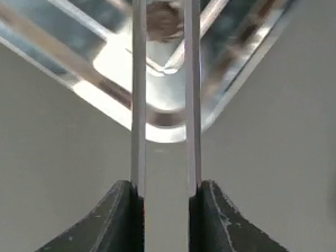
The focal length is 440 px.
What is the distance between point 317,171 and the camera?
1.057 feet

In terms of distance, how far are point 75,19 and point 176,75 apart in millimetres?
77

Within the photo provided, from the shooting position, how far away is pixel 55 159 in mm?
323

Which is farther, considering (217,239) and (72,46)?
(72,46)

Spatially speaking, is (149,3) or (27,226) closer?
(149,3)

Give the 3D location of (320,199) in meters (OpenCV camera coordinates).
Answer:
(0.115, 0.055, 0.327)

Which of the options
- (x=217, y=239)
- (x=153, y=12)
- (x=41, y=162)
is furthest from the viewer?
(x=41, y=162)

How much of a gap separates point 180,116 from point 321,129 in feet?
0.338

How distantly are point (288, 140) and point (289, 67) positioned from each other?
0.052 metres

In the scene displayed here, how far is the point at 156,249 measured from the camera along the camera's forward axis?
338 mm

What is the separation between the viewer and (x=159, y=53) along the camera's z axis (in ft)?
0.998

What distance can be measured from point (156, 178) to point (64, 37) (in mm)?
119

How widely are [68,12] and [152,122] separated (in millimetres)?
93

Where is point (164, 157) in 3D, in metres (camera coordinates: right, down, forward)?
(-0.002, 0.022, 0.321)

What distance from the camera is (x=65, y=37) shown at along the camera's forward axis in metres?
0.303

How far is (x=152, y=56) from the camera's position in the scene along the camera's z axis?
0.305m

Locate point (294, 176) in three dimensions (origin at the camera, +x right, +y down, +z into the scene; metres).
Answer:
(0.094, 0.037, 0.323)

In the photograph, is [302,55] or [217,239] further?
[302,55]

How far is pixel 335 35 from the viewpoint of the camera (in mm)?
300

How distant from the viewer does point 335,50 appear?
0.993ft

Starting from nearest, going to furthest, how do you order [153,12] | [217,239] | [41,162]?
[217,239]
[153,12]
[41,162]

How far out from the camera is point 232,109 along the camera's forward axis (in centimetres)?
31.3

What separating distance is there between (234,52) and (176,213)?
0.126 meters
